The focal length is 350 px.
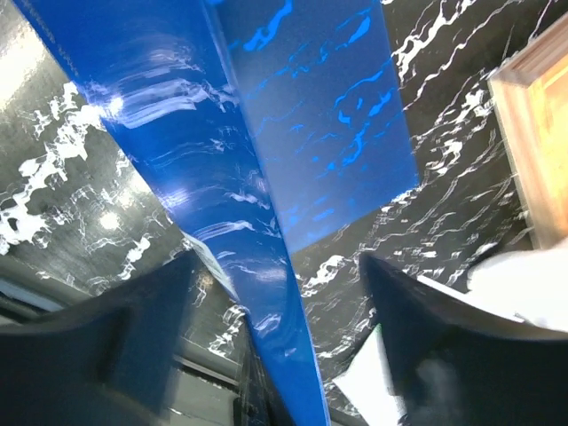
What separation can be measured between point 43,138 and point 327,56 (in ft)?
0.800

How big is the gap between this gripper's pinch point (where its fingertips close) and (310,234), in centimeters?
24.6

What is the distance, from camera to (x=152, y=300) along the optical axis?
9.3 cm

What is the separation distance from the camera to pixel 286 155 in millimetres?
339

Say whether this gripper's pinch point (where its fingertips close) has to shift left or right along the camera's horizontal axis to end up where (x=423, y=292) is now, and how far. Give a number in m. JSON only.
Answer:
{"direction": "right", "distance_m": 0.042}

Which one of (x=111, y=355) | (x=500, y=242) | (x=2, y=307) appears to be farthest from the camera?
(x=500, y=242)

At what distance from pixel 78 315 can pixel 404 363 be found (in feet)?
0.277

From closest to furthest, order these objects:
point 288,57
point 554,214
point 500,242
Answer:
point 288,57
point 554,214
point 500,242

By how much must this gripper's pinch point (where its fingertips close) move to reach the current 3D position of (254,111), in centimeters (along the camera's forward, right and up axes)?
(16.0, -2.6, 11.3)

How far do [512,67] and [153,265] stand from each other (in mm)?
422

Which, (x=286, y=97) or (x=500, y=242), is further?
(x=500, y=242)

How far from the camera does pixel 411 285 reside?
0.105m

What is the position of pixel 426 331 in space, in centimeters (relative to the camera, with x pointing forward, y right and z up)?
(8.3, 3.4, -2.8)

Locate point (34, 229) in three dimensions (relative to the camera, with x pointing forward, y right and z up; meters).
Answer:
(0.300, -0.220, -0.012)

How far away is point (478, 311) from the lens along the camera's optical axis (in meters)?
0.087

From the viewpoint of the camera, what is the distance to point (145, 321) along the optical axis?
0.291ft

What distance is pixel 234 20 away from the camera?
0.271 meters

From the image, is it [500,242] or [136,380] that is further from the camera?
[500,242]

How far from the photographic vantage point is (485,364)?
2.32 inches

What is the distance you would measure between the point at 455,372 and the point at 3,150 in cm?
33.1

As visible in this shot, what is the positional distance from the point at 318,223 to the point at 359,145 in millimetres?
95

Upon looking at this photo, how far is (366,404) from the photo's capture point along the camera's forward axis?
608 millimetres

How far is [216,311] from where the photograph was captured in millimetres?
406

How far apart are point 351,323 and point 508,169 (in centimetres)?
29.1

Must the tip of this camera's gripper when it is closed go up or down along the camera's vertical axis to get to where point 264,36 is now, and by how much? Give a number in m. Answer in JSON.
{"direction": "up", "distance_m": 0.167}

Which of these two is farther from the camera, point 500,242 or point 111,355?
point 500,242

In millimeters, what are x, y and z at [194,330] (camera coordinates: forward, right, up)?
(410, -108, -136)
